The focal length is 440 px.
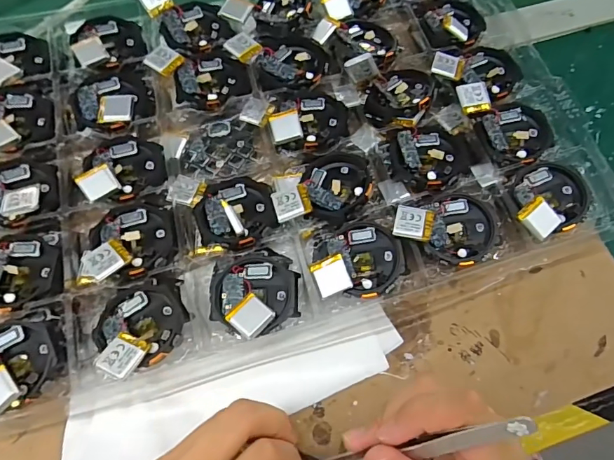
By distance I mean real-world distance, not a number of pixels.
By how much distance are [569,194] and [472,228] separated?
71 mm

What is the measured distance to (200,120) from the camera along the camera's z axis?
34.7 centimetres

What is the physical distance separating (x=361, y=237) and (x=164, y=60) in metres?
0.202

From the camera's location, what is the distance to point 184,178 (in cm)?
32.6

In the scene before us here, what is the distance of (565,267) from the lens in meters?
0.292

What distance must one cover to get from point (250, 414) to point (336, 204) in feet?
0.446

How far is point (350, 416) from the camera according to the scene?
26.9 cm

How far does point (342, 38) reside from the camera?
340mm

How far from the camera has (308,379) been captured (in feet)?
0.916

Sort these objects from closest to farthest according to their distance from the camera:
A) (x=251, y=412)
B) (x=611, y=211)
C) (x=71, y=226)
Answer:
(x=251, y=412)
(x=611, y=211)
(x=71, y=226)

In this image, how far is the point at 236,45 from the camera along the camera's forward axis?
1.131 feet

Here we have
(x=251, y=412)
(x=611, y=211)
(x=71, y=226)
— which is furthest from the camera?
(x=71, y=226)

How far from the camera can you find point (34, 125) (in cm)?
34.6

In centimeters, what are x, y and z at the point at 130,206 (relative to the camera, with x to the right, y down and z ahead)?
(-11.8, -1.6, 31.2)

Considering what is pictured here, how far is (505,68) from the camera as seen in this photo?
0.332 meters

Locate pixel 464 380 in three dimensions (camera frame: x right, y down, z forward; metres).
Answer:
(0.101, 0.096, 0.271)

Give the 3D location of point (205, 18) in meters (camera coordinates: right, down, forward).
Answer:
(-0.083, -0.177, 0.379)

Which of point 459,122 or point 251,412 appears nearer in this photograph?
point 251,412

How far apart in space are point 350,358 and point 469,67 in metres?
0.238

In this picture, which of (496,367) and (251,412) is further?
(496,367)

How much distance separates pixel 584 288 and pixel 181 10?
378mm

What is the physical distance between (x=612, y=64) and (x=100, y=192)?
0.431 metres

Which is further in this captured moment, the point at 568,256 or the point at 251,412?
the point at 568,256
